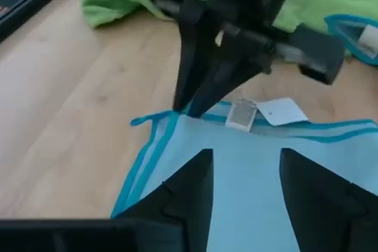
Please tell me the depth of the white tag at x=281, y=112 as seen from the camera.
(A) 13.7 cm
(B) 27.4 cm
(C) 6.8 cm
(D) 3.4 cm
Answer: (B) 27.4 cm
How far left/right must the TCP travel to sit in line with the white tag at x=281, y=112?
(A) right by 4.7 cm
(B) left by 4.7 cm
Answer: (A) right by 4.7 cm
